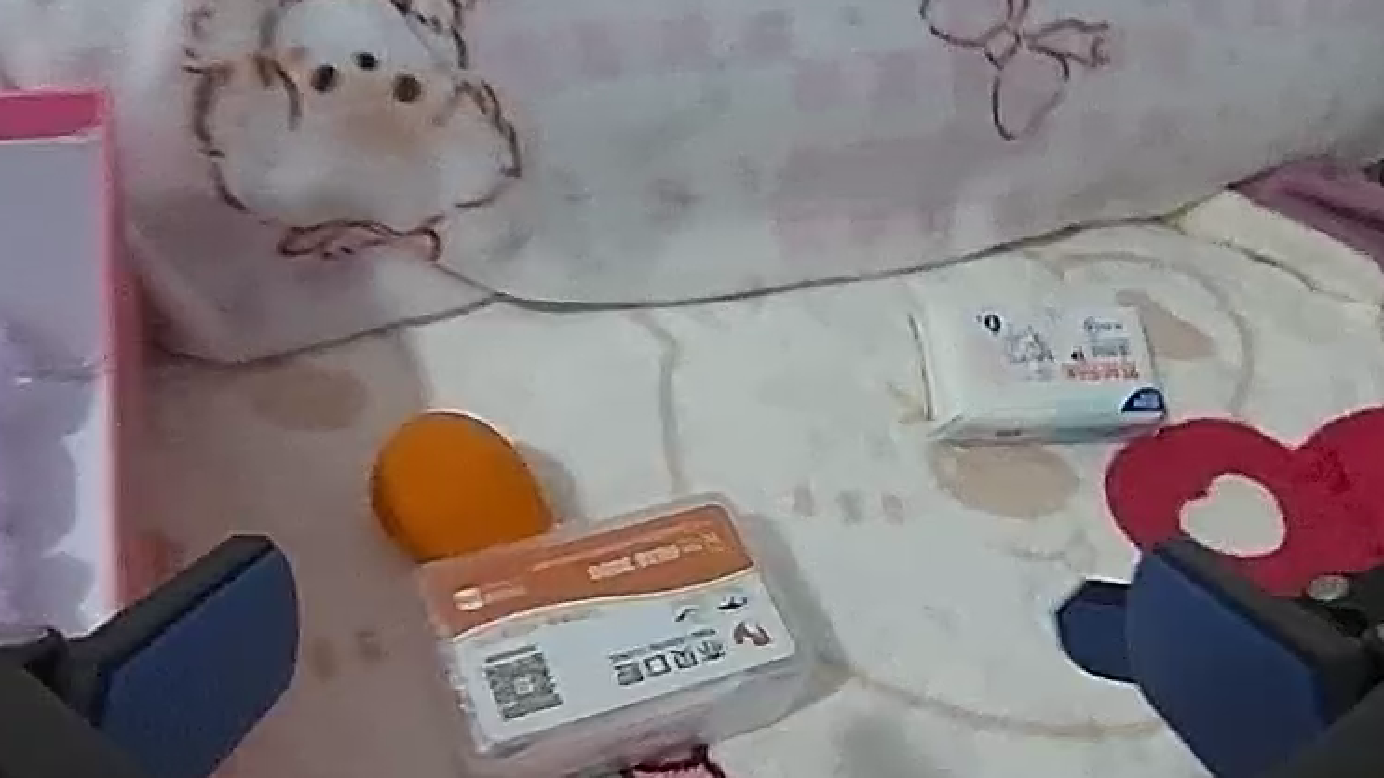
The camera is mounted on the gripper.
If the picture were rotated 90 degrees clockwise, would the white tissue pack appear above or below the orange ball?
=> below
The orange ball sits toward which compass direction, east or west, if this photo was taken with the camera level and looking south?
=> east
